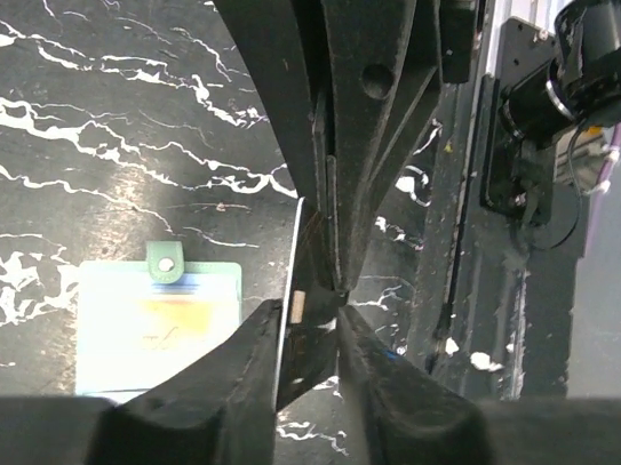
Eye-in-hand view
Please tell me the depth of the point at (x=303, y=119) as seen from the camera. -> Maybe 13.7 centimetres.
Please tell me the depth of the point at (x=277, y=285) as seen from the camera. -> Maybe 35.7 centimetres.
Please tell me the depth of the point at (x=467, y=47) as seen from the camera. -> Maybe 15.3 centimetres.
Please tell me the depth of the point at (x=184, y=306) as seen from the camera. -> Maybe 32.1 centimetres.
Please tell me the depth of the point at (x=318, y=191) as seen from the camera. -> Maybe 15.0 centimetres.
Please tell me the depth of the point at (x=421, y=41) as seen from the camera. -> Maybe 14.0 centimetres.
